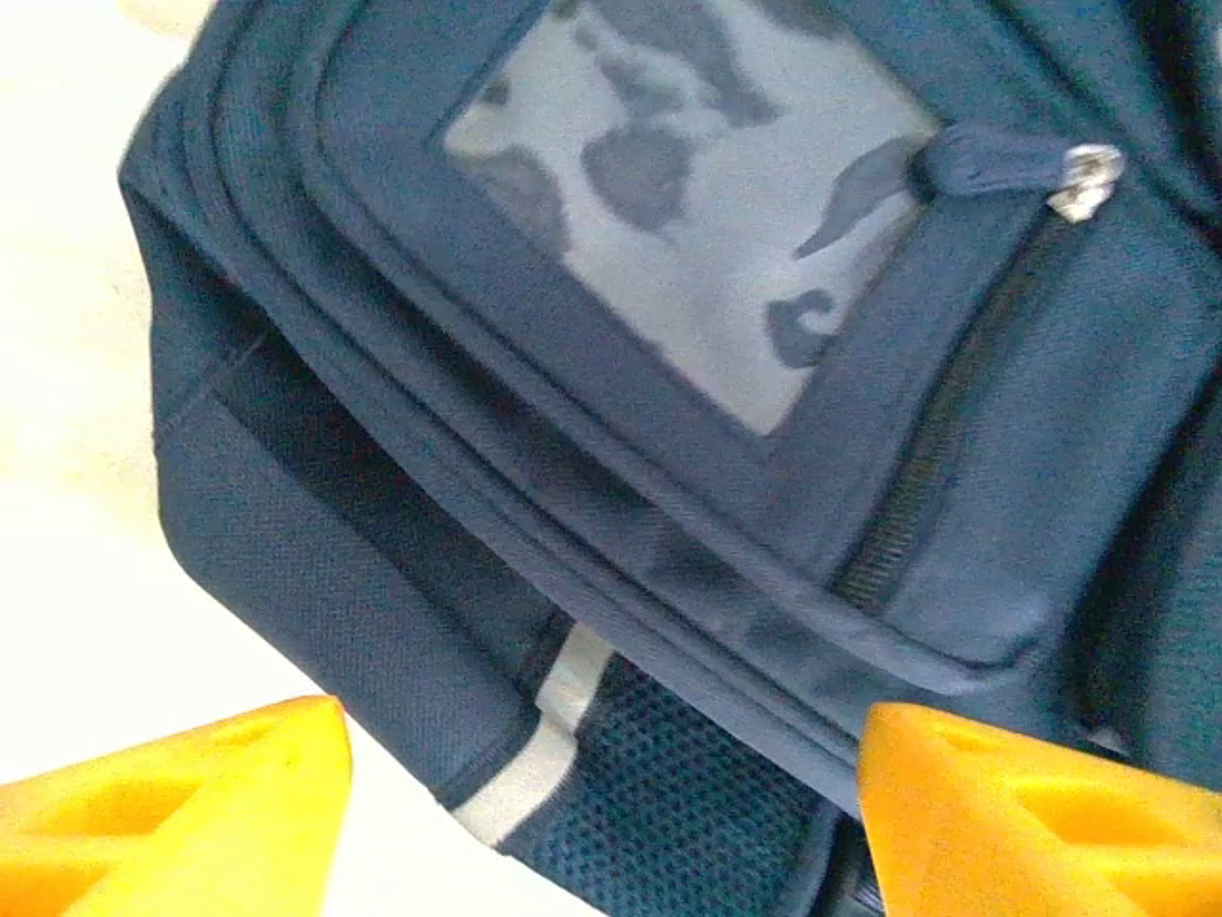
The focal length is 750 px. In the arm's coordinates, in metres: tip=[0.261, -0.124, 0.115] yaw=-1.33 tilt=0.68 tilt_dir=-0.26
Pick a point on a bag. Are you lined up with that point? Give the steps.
Bag: pixel (676, 325)
Spot straight below the gripper: (497, 674)
Offset right in the image: about 0.027 m
Offset up in the image: about 0.067 m
Image right, in the arm's axes = (cos(yaw), sin(yaw)) = (cos(-1.33), sin(-1.33)) = (0.238, -0.971)
Image up, in the arm's axes = (-sin(yaw), cos(yaw)) = (0.971, 0.238)
Move = offset right * image right + offset up * image up = 0.027 * (0.238, -0.971) + 0.067 * (0.971, 0.238) = (0.071, -0.010) m
Target = tip + move = (0.261, -0.124) + (0.071, -0.010) = (0.332, -0.134) m
Distance to move = sqrt(0.071^2 + (-0.010)^2) = 0.072 m
Lined up (within 0.02 m)? 0.072 >= 0.02, so no
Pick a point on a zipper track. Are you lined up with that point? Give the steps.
Zipper track: pixel (884, 553)
Spot straight below the gripper: (497, 674)
Offset right in the image: about 0.064 m
Offset up in the image: about 0.025 m
Image right, in the arm's axes = (cos(yaw), sin(yaw)) = (cos(-1.33), sin(-1.33)) = (0.238, -0.971)
Image up, in the arm's axes = (-sin(yaw), cos(yaw)) = (0.971, 0.238)
Move = offset right * image right + offset up * image up = 0.064 * (0.238, -0.971) + 0.025 * (0.971, 0.238) = (0.040, -0.056) m
Target = tip + move = (0.261, -0.124) + (0.040, -0.056) = (0.301, -0.180) m
Distance to move = sqrt(0.040^2 + (-0.056)^2) = 0.069 m
Lined up (within 0.02 m)? 0.069 >= 0.02, so no
